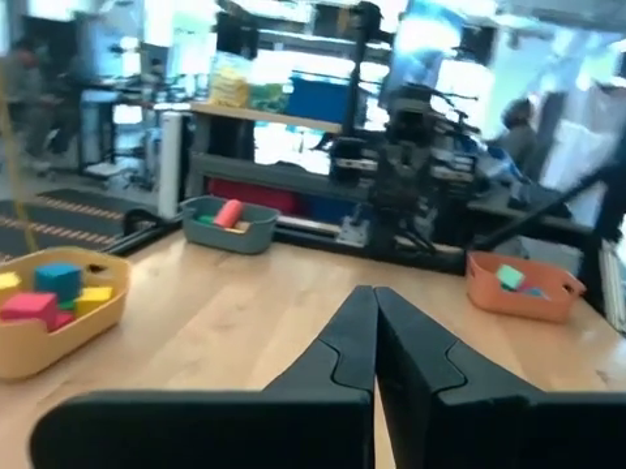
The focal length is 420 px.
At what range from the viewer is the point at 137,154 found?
4262 mm

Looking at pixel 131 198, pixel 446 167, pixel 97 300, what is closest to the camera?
pixel 97 300

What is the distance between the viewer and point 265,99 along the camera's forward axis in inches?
95.92

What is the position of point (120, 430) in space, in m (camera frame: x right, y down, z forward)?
(-0.016, 0.017, 0.036)

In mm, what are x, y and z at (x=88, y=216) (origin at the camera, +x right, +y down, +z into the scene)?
(-1740, -136, 3344)

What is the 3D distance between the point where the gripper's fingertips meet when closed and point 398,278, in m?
0.594

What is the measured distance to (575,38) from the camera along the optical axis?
3.478 meters

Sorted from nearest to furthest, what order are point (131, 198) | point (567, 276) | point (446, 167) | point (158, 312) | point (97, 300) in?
1. point (97, 300)
2. point (158, 312)
3. point (446, 167)
4. point (567, 276)
5. point (131, 198)

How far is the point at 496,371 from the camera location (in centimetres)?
6.2

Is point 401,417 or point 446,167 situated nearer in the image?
point 401,417

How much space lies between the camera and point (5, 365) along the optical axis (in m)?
0.339

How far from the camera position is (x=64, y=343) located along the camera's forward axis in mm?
373

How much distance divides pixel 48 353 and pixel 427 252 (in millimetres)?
595

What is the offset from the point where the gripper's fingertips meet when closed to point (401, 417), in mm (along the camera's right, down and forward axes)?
(1, 13, -33)

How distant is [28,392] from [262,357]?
0.641ft

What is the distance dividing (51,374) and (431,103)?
509 millimetres

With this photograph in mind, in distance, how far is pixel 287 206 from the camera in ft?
8.308

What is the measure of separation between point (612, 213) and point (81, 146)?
172.76 inches

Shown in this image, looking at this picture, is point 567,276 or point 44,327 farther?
point 567,276

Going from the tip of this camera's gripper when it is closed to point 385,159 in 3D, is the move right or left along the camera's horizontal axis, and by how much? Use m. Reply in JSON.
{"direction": "right", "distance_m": 0.075}

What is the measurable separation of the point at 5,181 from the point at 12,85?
0.864 m

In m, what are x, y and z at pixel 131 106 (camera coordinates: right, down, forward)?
(-1.739, -1.232, 4.129)

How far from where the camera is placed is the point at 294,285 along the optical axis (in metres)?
0.604

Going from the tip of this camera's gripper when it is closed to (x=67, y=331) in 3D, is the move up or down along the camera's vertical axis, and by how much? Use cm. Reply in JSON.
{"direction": "down", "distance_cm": 6.3}

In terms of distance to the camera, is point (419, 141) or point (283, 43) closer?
point (419, 141)

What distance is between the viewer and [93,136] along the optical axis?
4076 mm

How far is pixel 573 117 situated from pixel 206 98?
316.3cm
